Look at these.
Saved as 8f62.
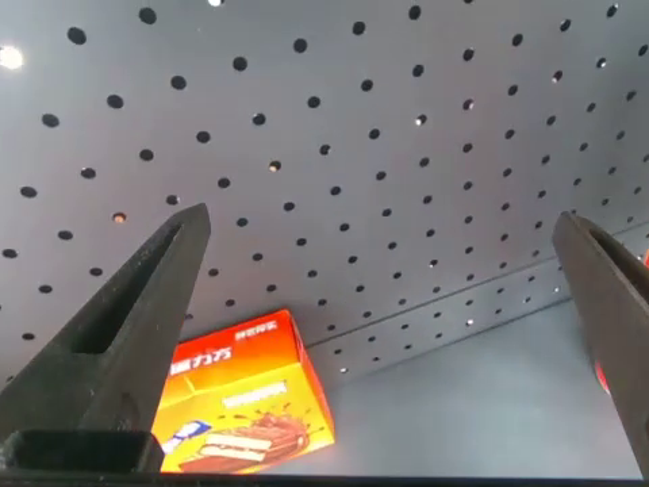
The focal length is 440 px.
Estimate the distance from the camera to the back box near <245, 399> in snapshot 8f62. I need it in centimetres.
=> 23.9 cm.
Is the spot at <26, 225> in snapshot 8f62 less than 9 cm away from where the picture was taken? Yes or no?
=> No.
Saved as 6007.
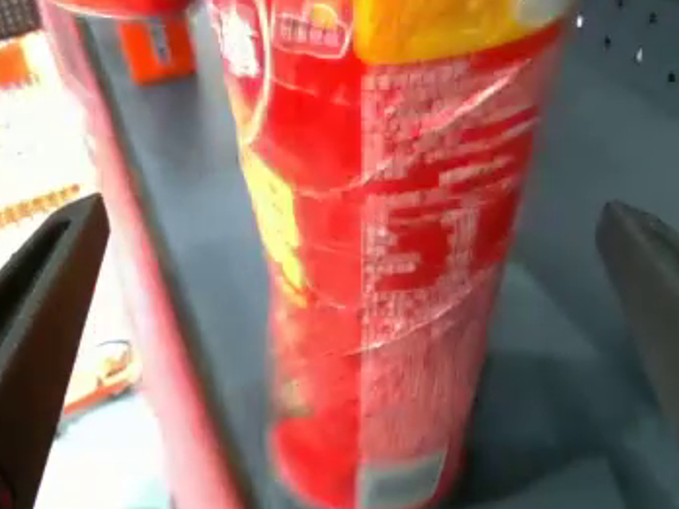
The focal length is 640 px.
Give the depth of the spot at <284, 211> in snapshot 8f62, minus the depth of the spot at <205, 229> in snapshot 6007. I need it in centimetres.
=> -8.7 cm.
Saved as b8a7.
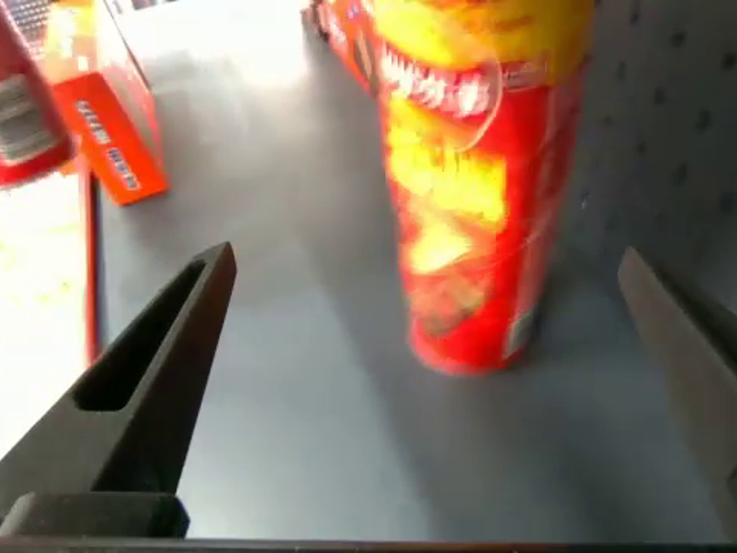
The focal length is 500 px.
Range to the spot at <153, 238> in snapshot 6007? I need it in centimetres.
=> 30.1 cm.
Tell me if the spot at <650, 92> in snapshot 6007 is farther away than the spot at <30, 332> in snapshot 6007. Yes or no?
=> Yes.
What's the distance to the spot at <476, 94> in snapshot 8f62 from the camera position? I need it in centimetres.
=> 20.9 cm.
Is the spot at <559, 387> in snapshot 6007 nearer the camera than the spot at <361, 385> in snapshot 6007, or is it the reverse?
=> The spot at <361, 385> in snapshot 6007.
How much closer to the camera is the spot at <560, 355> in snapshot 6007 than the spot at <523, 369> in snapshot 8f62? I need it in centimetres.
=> 4.2 cm.
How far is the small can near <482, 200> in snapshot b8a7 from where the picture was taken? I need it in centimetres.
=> 17.9 cm.
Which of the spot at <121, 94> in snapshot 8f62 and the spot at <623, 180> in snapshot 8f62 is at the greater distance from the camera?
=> The spot at <623, 180> in snapshot 8f62.
